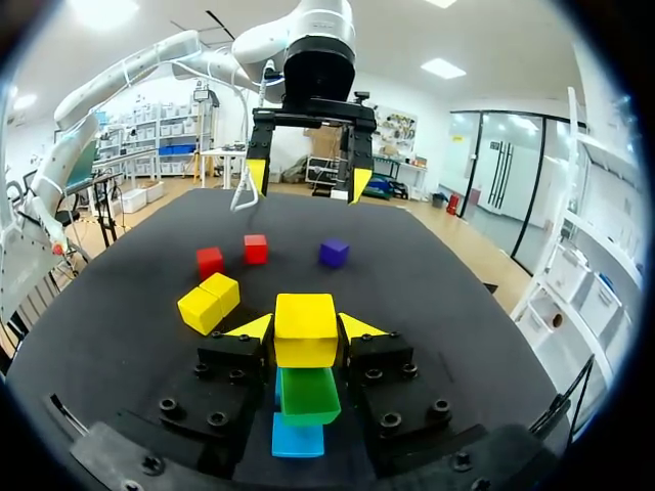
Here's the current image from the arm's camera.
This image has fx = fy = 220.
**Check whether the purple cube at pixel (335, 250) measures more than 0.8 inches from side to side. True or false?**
true

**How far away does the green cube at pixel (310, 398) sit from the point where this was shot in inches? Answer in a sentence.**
It's 3.5 inches away.

